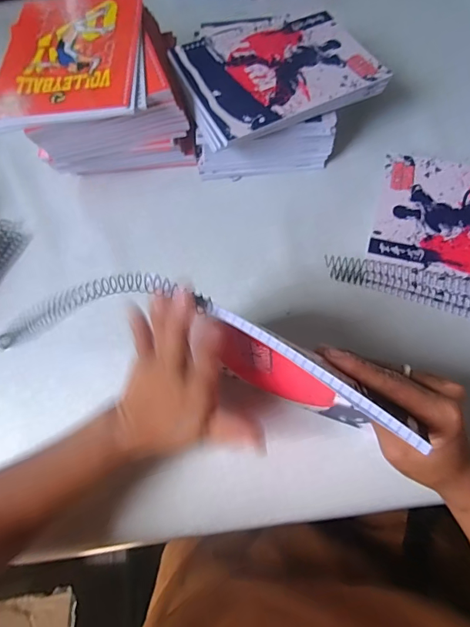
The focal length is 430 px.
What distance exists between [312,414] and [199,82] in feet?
1.174

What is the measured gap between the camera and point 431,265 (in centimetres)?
39.2

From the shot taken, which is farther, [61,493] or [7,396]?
[7,396]

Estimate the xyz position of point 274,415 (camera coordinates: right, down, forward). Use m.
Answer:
(0.035, 0.086, 0.377)

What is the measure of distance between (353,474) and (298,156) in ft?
1.091

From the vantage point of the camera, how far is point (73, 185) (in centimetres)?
51.0

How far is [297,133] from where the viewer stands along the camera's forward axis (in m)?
0.459

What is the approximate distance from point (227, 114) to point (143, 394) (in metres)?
0.289

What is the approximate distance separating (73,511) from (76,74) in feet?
1.318

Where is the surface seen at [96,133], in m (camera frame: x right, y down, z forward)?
(-0.139, -0.182, 0.428)

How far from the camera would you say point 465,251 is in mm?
396

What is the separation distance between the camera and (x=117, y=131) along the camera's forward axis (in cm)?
43.1

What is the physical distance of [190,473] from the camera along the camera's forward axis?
1.207ft

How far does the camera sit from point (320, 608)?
0.297m

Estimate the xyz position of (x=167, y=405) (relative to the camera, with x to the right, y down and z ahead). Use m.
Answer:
(-0.049, 0.065, 0.321)

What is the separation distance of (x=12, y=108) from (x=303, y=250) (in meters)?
0.321

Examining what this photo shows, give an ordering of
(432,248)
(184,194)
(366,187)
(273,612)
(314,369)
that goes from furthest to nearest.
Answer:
(184,194) → (366,187) → (432,248) → (273,612) → (314,369)

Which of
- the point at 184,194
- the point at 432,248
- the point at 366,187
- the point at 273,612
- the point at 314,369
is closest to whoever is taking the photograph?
the point at 314,369

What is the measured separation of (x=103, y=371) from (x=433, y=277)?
32.0 centimetres

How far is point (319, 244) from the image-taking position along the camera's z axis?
17.49 inches

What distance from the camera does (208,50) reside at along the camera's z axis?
0.460 m

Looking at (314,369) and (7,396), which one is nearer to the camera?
(314,369)

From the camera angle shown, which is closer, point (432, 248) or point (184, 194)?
point (432, 248)
